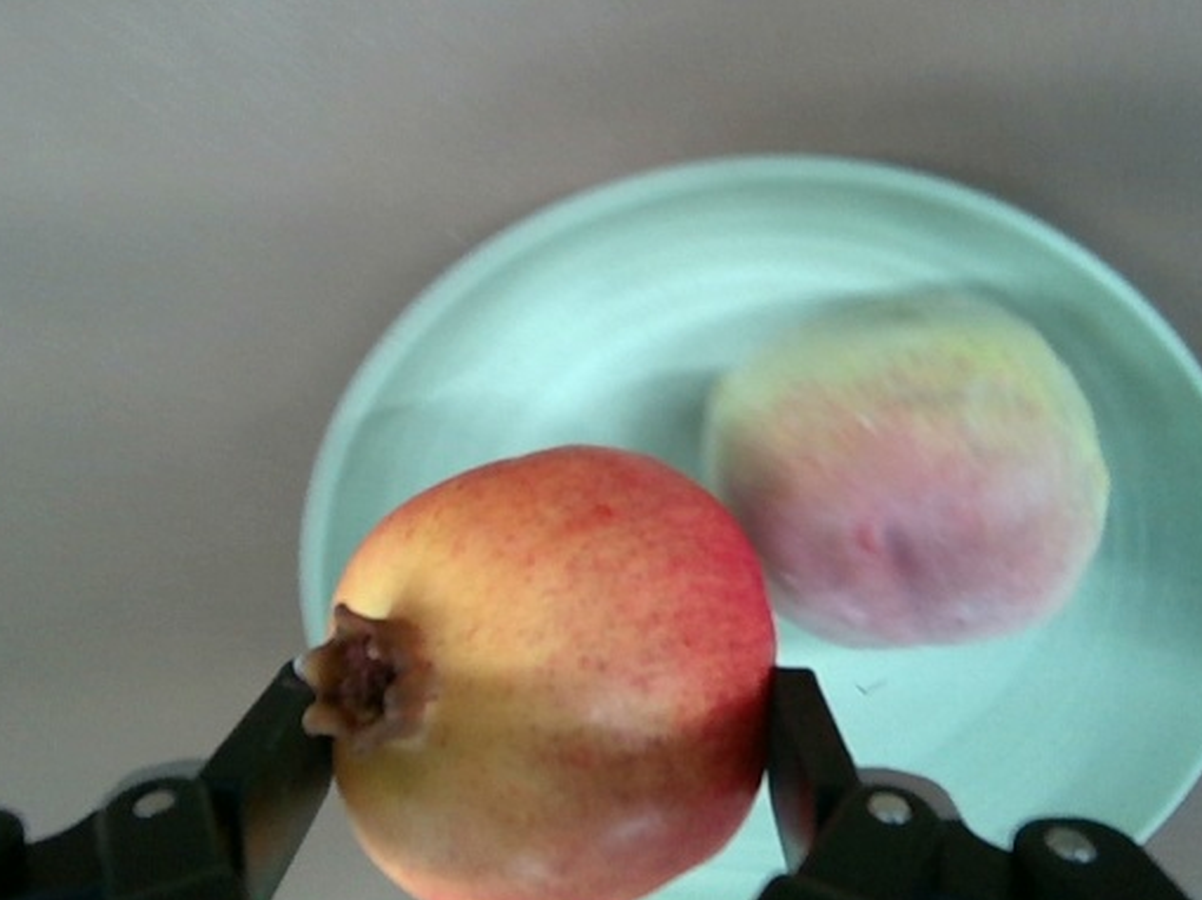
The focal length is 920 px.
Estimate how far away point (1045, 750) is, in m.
0.239
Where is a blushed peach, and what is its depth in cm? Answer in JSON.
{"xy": [910, 470], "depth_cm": 16.8}
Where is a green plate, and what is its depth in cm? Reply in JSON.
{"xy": [411, 427], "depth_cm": 22.4}
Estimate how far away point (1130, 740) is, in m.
0.230
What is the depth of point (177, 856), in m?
0.101
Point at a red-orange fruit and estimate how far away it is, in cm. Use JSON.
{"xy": [555, 672], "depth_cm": 12.1}
